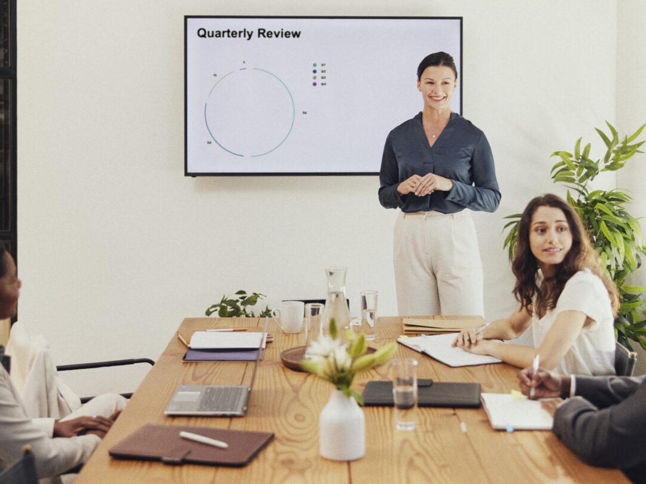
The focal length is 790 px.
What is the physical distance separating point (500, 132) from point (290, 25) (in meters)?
1.34

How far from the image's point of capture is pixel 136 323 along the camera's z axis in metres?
4.64

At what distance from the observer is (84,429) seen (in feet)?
7.17

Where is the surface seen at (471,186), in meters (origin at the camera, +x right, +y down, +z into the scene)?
(0.69, -0.26, 3.68)

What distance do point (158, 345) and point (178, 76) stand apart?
61.3 inches

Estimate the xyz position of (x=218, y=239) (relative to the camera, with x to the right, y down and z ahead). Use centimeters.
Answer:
(-60, -1, 461)

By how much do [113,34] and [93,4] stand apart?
0.64 ft

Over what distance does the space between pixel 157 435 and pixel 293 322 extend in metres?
1.11

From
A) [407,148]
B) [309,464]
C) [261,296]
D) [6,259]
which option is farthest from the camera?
[261,296]

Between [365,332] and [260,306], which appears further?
[260,306]

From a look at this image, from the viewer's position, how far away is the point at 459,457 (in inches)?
63.6

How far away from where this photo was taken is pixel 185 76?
4.42m

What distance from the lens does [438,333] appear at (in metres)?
2.80

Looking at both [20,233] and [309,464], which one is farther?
[20,233]

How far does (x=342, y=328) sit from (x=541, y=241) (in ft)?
2.37

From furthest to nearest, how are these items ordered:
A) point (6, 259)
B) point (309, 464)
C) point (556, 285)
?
point (556, 285)
point (6, 259)
point (309, 464)

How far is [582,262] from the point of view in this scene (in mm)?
2508

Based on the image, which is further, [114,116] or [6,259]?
[114,116]

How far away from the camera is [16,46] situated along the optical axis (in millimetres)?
4519

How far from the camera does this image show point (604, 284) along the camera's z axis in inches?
97.8

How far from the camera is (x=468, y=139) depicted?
3739mm

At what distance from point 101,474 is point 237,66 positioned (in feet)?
10.6

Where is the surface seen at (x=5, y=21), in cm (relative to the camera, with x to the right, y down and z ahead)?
(-181, -126, 459)
